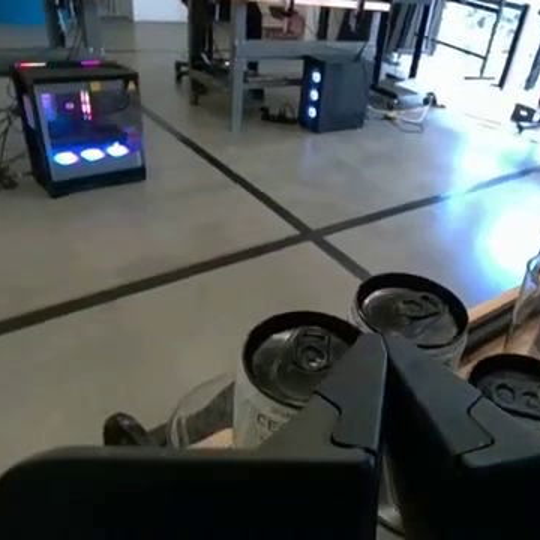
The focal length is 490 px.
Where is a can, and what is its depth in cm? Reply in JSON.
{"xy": [294, 345], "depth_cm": 20.2}
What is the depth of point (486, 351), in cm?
46.1
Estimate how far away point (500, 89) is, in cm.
465.3
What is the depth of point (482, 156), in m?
3.503
